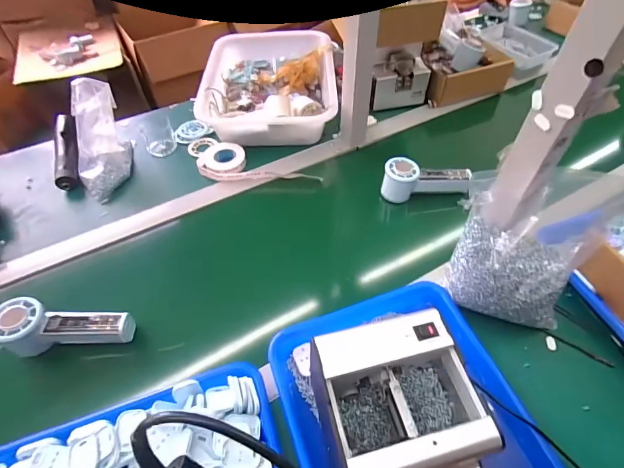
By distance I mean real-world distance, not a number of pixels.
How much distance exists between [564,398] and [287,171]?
53.5 cm

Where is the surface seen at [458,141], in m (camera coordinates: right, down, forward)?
(0.375, -0.236, 0.935)

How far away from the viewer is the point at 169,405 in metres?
0.42

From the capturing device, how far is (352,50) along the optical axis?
1.946ft

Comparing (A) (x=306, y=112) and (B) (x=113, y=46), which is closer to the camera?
(A) (x=306, y=112)

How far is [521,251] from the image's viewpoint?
45.5cm

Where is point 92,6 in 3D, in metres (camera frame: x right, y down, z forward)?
(-1.106, -1.148, 1.906)

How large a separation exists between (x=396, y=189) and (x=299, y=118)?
22.3 cm

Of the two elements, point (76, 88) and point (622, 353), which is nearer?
point (622, 353)

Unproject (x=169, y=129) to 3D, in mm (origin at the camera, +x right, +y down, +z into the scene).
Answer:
(-278, -204, 737)

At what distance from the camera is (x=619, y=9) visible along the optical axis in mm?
270

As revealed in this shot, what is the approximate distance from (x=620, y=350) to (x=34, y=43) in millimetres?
2395

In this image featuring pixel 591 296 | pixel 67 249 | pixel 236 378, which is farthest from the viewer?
pixel 67 249

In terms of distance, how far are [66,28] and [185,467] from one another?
2.28 meters

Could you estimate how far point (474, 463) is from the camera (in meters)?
0.33

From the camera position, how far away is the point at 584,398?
0.44m

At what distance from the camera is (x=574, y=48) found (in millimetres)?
307

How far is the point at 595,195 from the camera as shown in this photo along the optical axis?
0.67 m

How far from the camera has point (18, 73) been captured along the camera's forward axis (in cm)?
167.4

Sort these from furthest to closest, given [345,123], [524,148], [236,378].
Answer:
[345,123], [236,378], [524,148]

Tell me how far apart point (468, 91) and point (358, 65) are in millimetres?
338

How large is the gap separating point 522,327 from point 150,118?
763 mm

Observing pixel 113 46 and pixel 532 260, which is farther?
pixel 113 46
